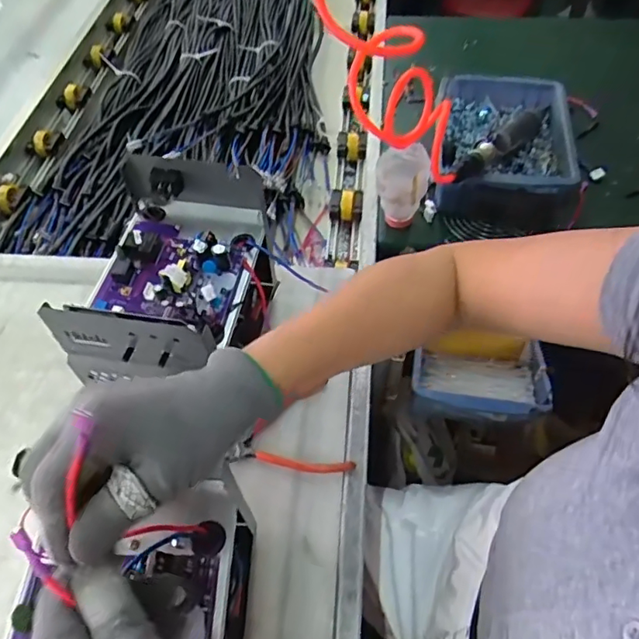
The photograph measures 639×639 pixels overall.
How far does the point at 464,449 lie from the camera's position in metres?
1.26

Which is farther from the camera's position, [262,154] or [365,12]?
[365,12]

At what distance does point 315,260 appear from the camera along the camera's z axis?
0.81 meters

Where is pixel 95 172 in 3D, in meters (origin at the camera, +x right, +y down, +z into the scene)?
(-0.376, -0.247, 0.903)

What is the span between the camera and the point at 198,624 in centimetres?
35.9

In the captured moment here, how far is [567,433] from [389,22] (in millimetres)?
929

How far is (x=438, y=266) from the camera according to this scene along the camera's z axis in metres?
0.39

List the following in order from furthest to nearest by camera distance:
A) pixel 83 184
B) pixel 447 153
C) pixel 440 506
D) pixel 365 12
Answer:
pixel 365 12
pixel 83 184
pixel 447 153
pixel 440 506

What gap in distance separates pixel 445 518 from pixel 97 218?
25.49 inches

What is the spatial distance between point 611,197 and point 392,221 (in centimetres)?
32.5

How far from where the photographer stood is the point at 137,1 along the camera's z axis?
126.5 cm

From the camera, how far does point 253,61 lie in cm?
110.7

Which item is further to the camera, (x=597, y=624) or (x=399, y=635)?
(x=399, y=635)

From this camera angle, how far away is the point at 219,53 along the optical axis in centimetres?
109.4

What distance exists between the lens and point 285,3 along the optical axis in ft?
4.12

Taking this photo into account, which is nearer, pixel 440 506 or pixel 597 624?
pixel 597 624

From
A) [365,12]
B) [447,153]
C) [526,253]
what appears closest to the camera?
[526,253]

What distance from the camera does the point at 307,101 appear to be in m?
1.02

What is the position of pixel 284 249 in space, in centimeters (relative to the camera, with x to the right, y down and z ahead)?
(-5.5, -10.9, 83.1)

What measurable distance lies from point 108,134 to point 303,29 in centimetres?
48.1

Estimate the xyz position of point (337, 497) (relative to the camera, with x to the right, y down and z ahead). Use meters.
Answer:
(0.018, 0.180, 0.542)

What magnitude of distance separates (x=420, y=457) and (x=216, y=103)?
31.06 inches

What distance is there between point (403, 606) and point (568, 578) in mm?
398
